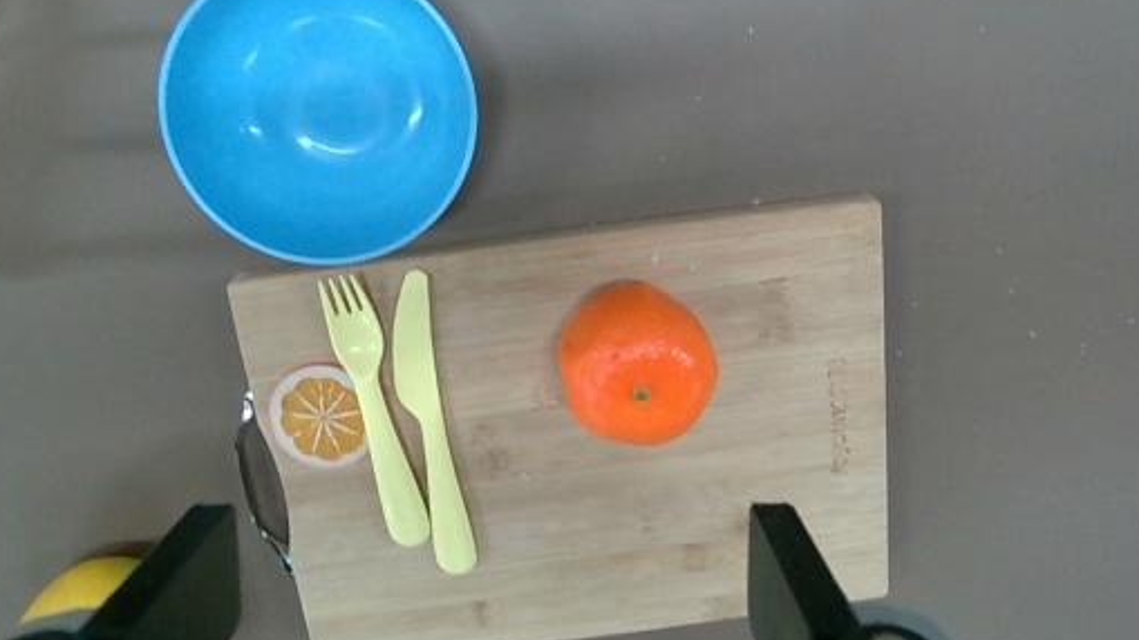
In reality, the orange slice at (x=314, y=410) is 0.05 m wide.
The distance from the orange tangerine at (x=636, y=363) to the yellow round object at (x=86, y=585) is 0.31 m.
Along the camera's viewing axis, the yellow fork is 0.43 m out.
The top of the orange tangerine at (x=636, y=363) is 0.07 m above the table.
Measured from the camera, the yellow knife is 0.44 m away.
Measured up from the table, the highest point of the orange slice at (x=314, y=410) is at 0.02 m.
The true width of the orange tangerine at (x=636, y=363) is 0.07 m.
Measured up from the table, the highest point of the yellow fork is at 0.02 m.
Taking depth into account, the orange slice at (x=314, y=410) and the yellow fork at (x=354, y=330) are 0.05 m apart.
